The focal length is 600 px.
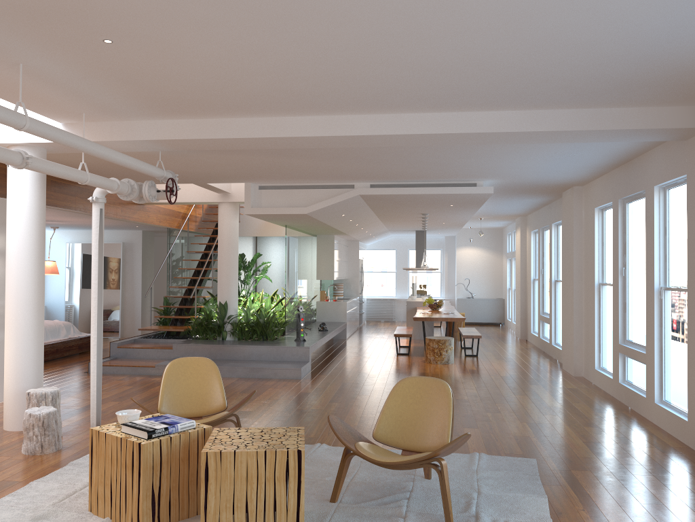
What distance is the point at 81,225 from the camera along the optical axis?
465 inches

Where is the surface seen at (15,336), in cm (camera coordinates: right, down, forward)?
(-305, 69, 552)

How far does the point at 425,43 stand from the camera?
3480mm

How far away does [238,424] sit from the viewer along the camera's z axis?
4.65 meters

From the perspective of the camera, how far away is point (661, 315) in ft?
19.3

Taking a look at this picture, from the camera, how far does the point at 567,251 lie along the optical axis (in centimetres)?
895

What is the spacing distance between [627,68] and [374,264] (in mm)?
14501

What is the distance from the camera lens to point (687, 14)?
10.1 feet

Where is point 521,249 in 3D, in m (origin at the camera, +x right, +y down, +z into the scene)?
(3.84, -0.26, 13.29)

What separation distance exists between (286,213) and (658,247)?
464cm

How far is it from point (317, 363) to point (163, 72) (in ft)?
20.9

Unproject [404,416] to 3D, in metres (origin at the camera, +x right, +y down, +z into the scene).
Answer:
(0.39, 1.07, 4.14)

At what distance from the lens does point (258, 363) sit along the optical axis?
8.57m

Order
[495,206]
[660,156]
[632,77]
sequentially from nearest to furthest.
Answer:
1. [632,77]
2. [660,156]
3. [495,206]

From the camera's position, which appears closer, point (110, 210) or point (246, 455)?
point (246, 455)

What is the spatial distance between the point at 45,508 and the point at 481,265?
14.7m

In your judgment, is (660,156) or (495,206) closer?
(660,156)

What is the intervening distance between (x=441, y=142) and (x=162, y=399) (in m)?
3.21

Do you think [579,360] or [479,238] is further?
[479,238]

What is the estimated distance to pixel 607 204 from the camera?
296 inches

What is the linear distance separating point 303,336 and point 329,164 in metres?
3.50

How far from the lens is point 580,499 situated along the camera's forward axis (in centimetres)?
393

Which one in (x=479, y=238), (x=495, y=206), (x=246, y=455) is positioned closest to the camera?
(x=246, y=455)
